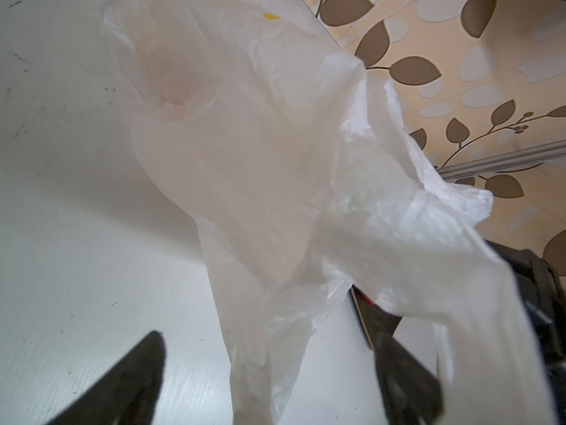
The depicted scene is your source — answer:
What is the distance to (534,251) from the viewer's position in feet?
2.18

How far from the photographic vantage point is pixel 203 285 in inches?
10.68

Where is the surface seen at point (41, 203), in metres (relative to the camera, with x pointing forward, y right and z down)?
(0.188, -0.204, -0.007)

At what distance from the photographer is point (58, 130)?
20.1 cm

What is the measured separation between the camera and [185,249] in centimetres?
26.2

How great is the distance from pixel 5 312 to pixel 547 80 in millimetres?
932

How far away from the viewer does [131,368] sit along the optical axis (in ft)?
0.23

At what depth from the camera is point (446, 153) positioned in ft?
2.64

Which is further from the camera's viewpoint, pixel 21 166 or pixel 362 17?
pixel 362 17

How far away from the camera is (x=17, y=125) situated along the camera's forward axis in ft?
0.60

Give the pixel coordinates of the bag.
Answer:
(256,349)

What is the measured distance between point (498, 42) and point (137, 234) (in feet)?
2.36

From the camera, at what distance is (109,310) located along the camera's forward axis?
0.692 feet

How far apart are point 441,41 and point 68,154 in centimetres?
67.1

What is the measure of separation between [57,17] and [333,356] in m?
0.53

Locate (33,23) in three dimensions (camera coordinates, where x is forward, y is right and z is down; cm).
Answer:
(19.8, -22.2, -15.7)

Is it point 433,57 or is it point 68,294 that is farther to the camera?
point 433,57

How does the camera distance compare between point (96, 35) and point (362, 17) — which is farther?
point (362, 17)
